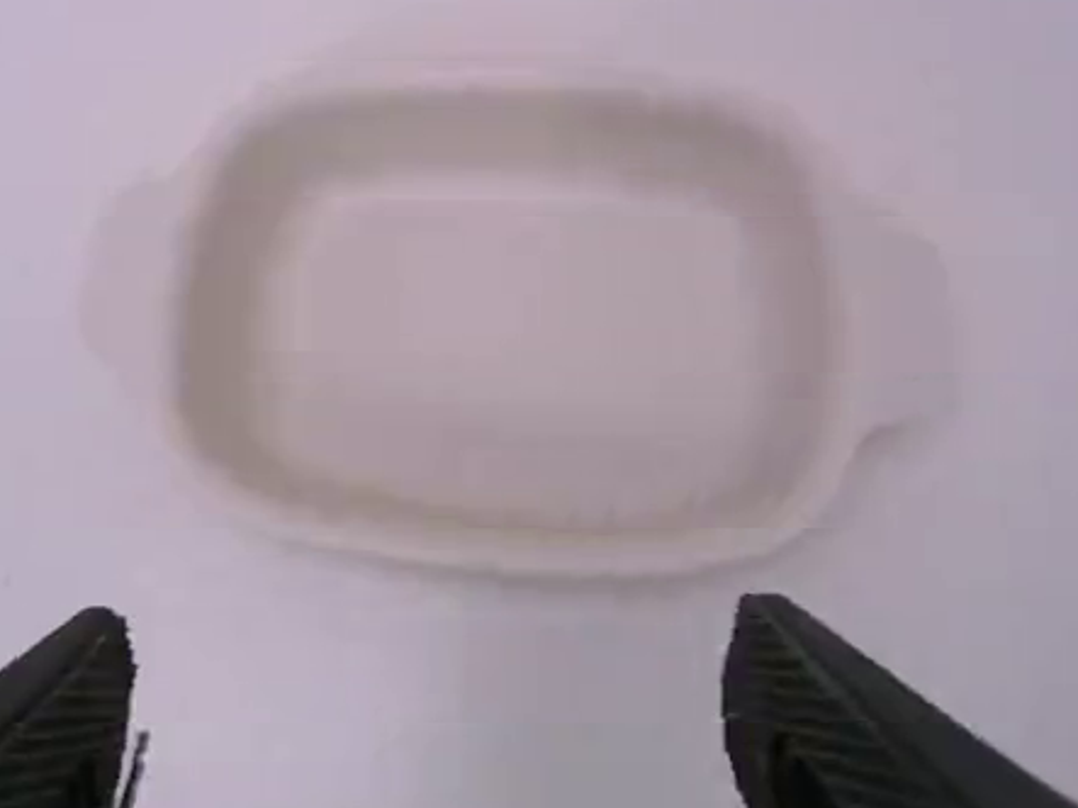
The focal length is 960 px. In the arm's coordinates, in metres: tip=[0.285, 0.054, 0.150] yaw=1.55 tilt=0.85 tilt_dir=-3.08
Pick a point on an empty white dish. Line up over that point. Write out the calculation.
Empty white dish: pixel (509, 320)
Where the gripper would land: (502, 687)
Error right in the picture: about 0.006 m
Error up in the picture: about 0.109 m
Picture right, in the arm's axes = (cos(yaw), sin(yaw)) = (cos(1.55), sin(1.55)) = (0.021, 1.000)
Picture up, in the arm's axes = (-sin(yaw), cos(yaw)) = (-1.000, 0.021)
Move = error right * picture right + error up * picture up = 0.006 * (0.021, 1.000) + 0.109 * (-1.000, 0.021) = (-0.109, 0.008) m
Goal = tip + move = (0.285, 0.054) + (-0.109, 0.008) = (0.176, 0.062) m
Length of the move = sqrt((-0.109)^2 + 0.008^2) = 0.109 m
Lined up before the move (within 0.02 m)? 0.109 >= 0.02, so no
